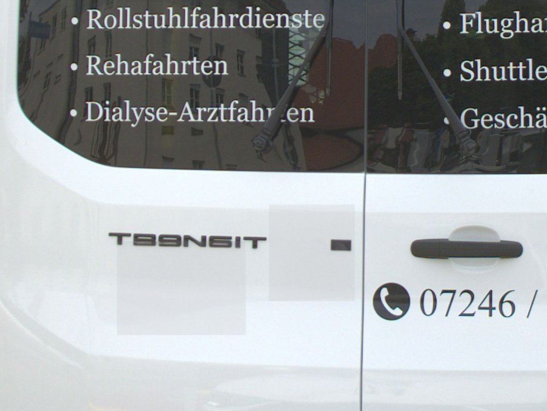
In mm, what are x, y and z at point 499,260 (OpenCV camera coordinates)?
(484, 116, 3833)

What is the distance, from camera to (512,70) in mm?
3843

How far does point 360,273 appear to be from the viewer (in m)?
3.84

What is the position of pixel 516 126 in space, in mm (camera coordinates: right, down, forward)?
(517, -168, 3802)

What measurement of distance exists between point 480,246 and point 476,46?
417 mm

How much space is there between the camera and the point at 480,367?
3763 millimetres

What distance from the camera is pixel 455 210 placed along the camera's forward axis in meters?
3.77

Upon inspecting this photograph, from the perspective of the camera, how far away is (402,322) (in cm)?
385

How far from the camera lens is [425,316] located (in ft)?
12.4

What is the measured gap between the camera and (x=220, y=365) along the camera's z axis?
3874 mm

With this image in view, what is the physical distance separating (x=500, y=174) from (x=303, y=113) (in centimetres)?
44

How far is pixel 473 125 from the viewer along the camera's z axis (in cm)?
382

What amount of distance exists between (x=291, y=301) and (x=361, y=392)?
245mm

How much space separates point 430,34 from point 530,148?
1.06 ft

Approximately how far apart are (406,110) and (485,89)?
0.20 m

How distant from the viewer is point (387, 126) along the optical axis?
3.85 metres

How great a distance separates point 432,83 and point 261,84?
0.37 m

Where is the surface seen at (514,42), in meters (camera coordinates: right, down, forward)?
(0.51, -0.35, 3.80)
